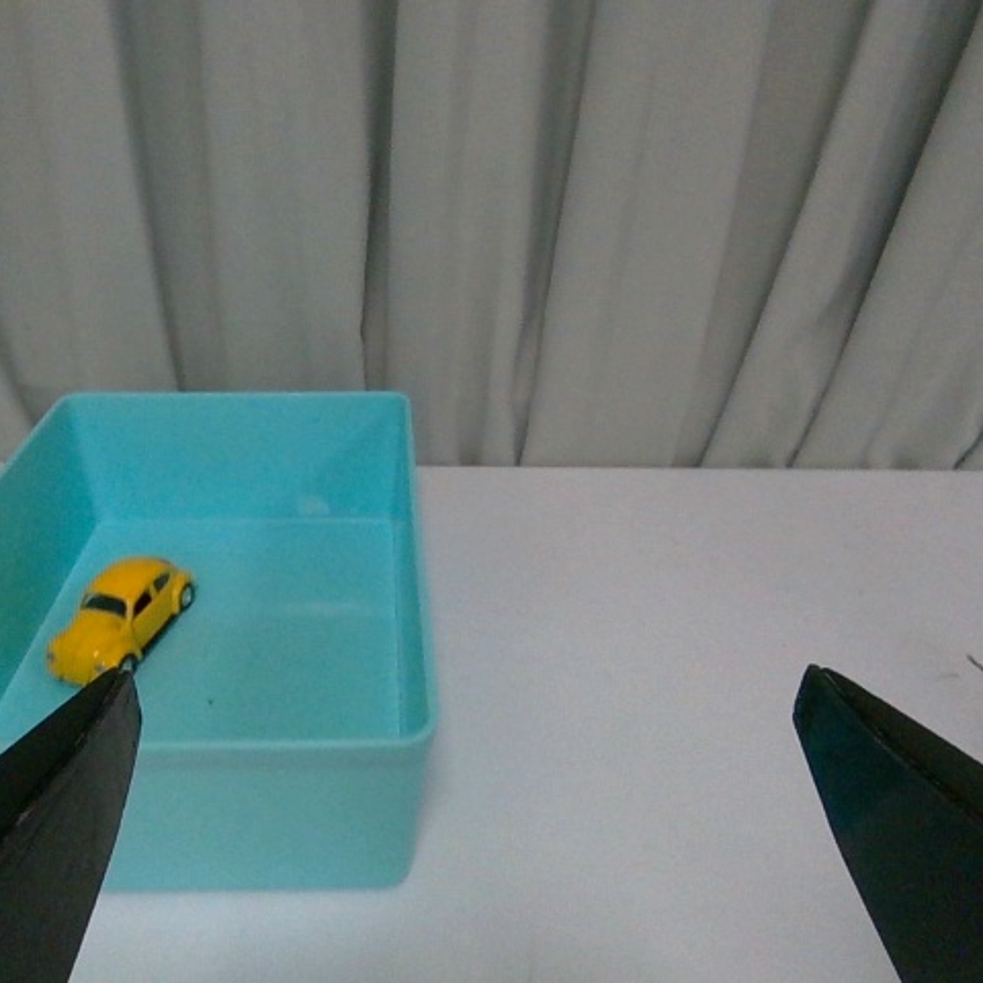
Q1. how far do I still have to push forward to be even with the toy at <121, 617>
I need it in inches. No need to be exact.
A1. 11

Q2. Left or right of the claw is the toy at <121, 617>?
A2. left

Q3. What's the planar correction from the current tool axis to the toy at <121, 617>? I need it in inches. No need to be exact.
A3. left by 6, down by 8

